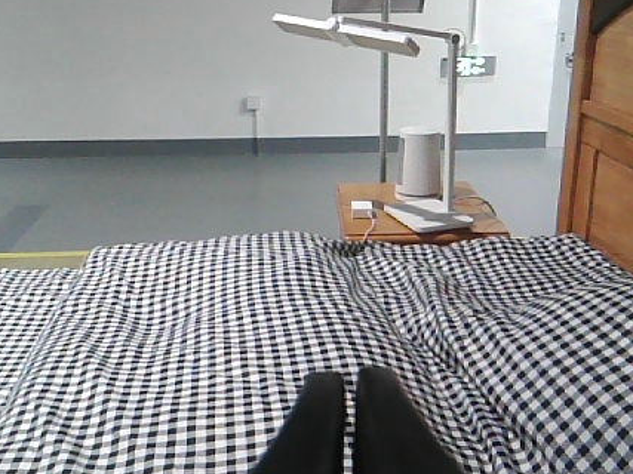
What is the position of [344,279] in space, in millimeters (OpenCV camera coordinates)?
(50, 74, 1261)

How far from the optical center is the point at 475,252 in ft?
4.855

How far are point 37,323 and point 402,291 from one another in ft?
2.075

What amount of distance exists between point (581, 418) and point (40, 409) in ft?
2.043

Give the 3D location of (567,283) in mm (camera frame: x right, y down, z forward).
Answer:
(452, 85, 1298)

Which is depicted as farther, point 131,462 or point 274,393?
point 274,393

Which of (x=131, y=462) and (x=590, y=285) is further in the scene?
(x=590, y=285)

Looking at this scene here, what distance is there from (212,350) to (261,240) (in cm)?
44.0

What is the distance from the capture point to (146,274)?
1314mm

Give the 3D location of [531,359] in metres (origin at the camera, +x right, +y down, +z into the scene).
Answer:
(0.264, 0.151, 0.886)

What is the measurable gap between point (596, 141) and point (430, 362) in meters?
0.684

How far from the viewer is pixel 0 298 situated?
1394 millimetres

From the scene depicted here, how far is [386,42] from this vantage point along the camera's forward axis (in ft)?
4.600

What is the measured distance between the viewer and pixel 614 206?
139.3 centimetres

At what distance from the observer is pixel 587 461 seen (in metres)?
0.744

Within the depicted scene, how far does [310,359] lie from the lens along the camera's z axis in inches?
37.93

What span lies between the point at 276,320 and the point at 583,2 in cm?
87.6

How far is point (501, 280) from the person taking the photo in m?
1.337

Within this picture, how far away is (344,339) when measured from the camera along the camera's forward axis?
1008mm

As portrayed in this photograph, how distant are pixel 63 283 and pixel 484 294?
2.661ft

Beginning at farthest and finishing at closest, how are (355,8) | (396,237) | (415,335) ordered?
(355,8)
(396,237)
(415,335)

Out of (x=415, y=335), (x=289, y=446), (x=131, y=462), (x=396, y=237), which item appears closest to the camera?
(x=289, y=446)

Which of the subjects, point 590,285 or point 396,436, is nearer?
point 396,436
